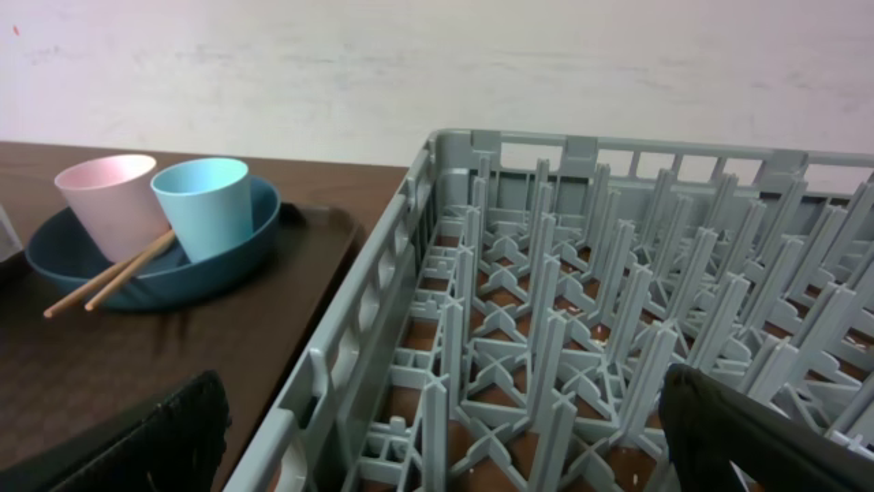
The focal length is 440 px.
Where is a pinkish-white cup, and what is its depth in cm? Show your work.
Location: (92, 186)
Edges: (82, 224), (152, 177)
Size in the image = √((152 - 82)² + (224 - 177)²) = 84 px
Real size ≈ 7.0 cm
Depth = focal length · real size / size in the image = 440 · 7.0 / 84 = 36.7 cm
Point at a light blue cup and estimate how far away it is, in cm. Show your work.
Location: (213, 223)
Edges: (169, 222), (249, 185)
Size in the image = √((249 - 169)² + (222 - 185)²) = 88 px
Real size ≈ 6.9 cm
Depth = focal length · real size / size in the image = 440 · 6.9 / 88 = 34.5 cm
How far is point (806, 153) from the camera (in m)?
0.421
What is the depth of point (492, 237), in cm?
44.9
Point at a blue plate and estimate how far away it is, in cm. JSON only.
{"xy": [174, 282], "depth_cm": 33.7}
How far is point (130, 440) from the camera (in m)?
0.067
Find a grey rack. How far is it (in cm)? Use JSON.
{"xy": [544, 241], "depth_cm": 33.7}
